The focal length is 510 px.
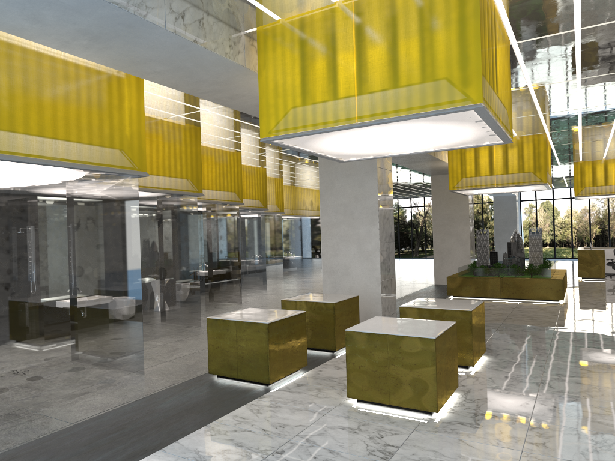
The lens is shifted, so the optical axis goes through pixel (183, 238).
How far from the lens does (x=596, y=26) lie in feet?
27.5

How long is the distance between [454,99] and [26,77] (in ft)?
19.8

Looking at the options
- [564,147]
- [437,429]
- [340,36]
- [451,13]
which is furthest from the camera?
[564,147]

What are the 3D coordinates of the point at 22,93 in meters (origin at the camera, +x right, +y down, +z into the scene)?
(-2.43, -2.21, 7.80)

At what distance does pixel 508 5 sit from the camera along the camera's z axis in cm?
747

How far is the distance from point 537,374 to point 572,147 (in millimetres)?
16528

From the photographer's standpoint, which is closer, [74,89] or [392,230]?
[74,89]

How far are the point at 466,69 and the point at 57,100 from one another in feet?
19.3

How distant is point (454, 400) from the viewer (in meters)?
7.94

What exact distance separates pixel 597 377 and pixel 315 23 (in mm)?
7821

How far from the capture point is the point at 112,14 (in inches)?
243

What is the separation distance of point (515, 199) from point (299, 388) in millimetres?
42178

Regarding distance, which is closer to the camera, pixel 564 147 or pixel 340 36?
pixel 340 36

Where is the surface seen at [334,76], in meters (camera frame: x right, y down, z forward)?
(2.18, -2.32, 7.33)

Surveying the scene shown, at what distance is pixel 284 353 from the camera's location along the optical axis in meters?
9.21

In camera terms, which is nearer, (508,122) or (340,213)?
(508,122)

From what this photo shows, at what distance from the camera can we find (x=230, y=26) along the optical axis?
7.93 m

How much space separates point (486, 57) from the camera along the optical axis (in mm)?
6580

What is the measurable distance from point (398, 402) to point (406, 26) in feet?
17.1

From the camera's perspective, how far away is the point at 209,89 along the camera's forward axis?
946 cm

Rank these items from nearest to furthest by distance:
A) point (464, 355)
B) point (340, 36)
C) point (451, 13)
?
point (451, 13) < point (340, 36) < point (464, 355)

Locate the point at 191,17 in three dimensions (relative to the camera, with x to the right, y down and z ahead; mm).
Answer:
(127, -3073, 7136)

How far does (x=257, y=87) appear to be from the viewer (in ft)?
30.9
